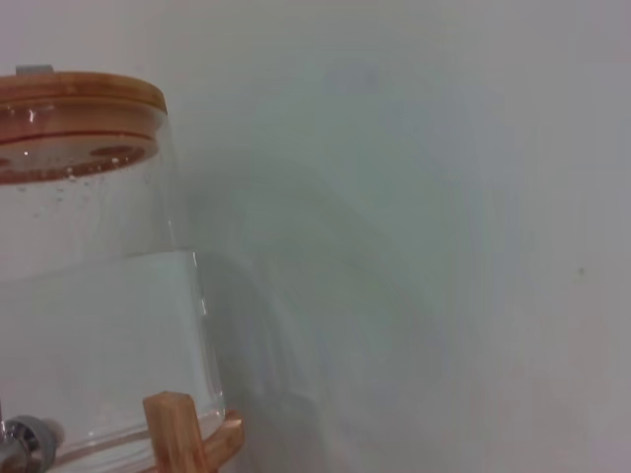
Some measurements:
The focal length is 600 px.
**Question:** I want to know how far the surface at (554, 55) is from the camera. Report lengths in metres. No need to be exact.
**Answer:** 0.36 m

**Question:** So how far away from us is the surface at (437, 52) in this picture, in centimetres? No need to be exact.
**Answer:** 39 cm

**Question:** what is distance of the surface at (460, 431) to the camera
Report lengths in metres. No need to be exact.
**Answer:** 0.41 m

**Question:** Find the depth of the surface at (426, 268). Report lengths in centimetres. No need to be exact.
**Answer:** 41 cm

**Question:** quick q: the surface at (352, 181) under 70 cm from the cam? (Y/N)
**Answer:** Y

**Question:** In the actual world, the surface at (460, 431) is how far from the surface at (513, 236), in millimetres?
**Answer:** 140 mm

